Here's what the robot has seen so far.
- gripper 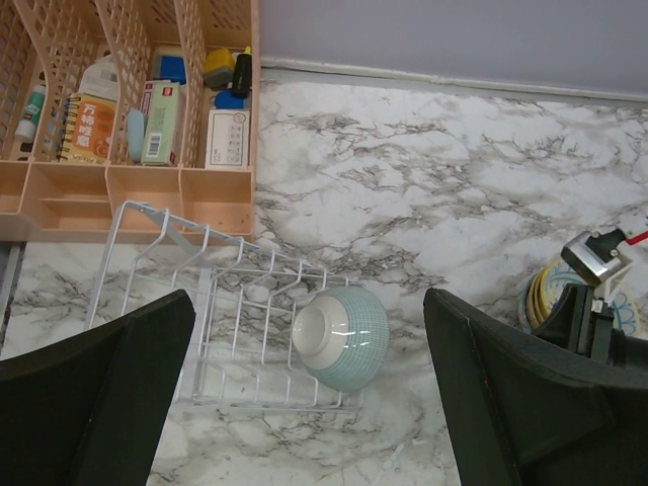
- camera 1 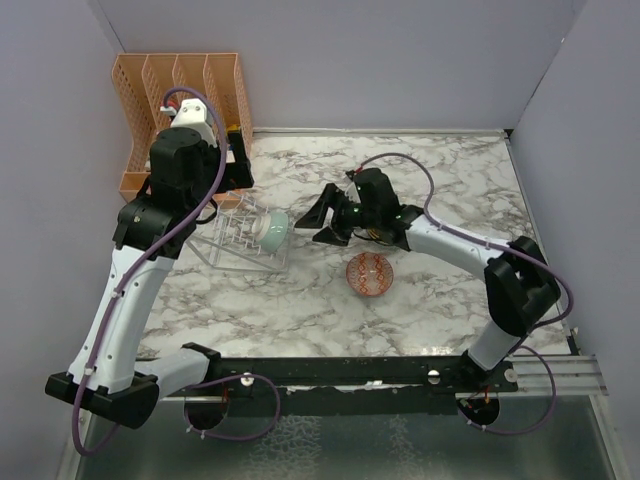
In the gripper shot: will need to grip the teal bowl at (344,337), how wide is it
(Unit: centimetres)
9.8cm
